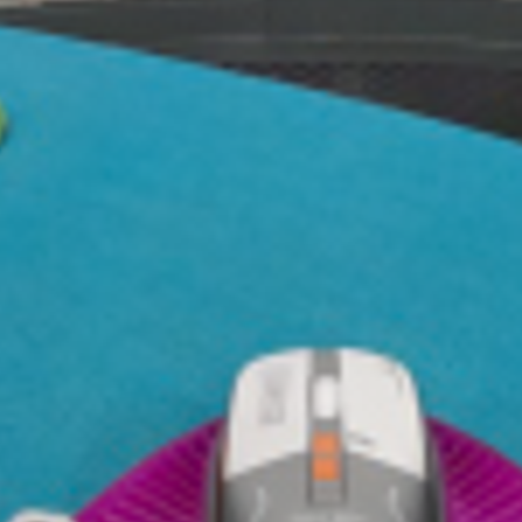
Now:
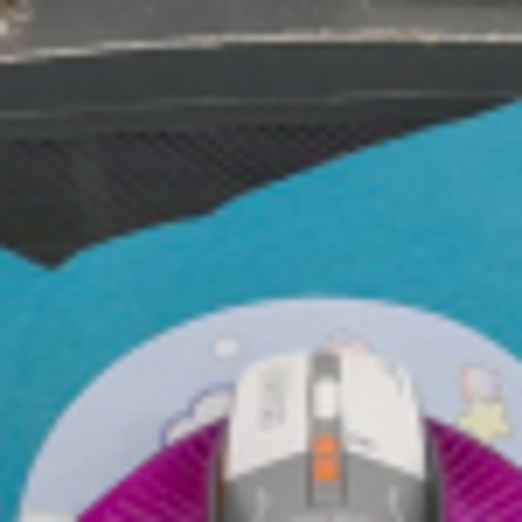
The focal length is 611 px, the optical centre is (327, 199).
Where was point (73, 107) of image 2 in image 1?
[382, 36]
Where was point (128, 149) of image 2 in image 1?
[426, 78]
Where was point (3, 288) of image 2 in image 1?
out of view
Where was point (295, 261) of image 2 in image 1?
out of view
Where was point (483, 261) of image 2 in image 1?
out of view
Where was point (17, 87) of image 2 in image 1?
[331, 11]
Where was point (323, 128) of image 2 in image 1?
out of view
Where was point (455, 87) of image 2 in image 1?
out of view
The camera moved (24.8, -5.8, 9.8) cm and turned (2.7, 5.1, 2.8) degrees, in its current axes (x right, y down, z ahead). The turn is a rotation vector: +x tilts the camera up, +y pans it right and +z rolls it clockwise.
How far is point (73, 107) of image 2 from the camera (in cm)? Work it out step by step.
In image 1: (382, 36)
Lens distortion: too large to triangulate
Depth ≈ 56.7 cm
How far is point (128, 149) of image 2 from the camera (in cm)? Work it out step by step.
In image 1: (426, 78)
Lens distortion: too large to triangulate
Depth ≈ 59.9 cm
